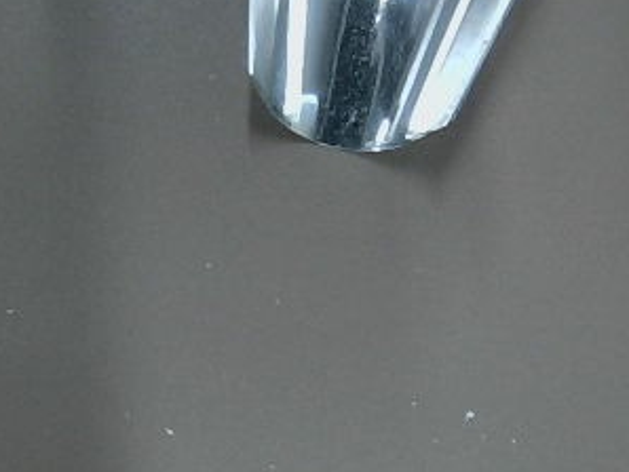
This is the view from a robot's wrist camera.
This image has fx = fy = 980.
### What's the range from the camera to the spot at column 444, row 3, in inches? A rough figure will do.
The camera is 13 in from the spot at column 444, row 3.

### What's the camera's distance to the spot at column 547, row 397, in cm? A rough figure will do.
Roughly 34 cm from the viewpoint.

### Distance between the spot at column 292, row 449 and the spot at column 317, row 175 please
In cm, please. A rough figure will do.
9 cm or so.

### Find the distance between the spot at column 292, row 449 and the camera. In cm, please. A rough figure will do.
I'd say 33 cm.

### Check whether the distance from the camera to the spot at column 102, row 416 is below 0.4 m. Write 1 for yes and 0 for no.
1

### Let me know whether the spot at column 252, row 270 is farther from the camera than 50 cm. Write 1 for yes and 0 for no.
0

